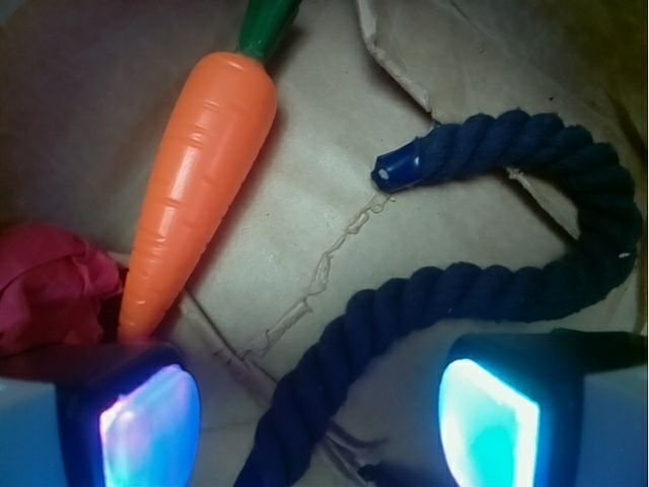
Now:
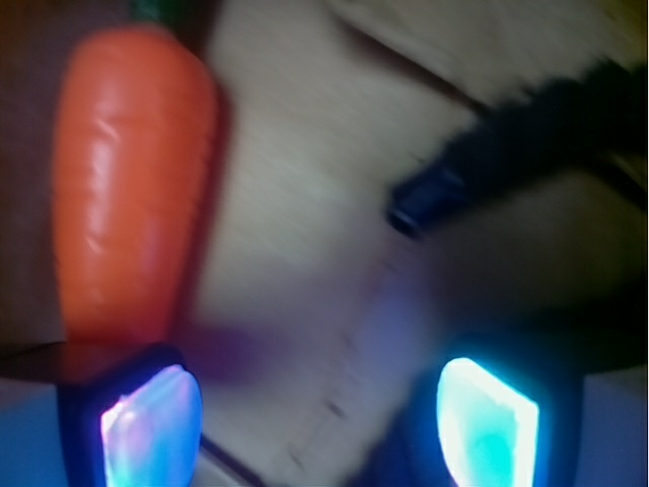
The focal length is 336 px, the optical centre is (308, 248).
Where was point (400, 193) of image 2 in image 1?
[382, 159]
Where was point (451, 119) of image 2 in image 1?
[423, 132]
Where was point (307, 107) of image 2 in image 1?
[337, 103]
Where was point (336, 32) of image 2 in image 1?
[365, 66]
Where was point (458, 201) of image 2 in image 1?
[416, 169]
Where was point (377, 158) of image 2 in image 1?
[373, 143]
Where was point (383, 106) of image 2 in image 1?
[384, 114]
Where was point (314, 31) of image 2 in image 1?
[352, 63]
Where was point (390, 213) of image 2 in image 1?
[374, 172]
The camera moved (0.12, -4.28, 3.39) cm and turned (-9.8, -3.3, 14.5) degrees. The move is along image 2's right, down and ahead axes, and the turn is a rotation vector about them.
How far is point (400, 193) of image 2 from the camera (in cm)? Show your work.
In image 1: (382, 159)
Lens distortion: small
Corrected for the turn = (382, 159) rotated by (9.8, 3.3, -14.5) degrees = (374, 73)
Parallax in y = 73 - 193 = -120 px
Pixels from centre = 73 - 248 = -175 px
Depth = (focal length * move down - pixels from centre * move ahead) / parallax = (336 * (-4.28) - (-175) * 3.39) / (-120) = (-1438.08 - (-593.25)) / (-120) = -844.83 / (-120) = 7.0 cm
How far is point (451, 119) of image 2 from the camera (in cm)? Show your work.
In image 1: (423, 132)
Lens distortion: small
Corrected for the turn = (423, 132) rotated by (9.8, 3.3, -14.5) degrees = (412, 29)
Parallax in y = 29 - 119 = -90 px
Pixels from centre = 29 - 248 = -219 px
Depth = (focal length * move down - pixels from centre * move ahead) / parallax = (336 * (-4.28) - (-219) * 3.39) / (-90) = (-1438.08 - (-742.41)) / (-90) = -695.67 / (-90) = 7.7 cm
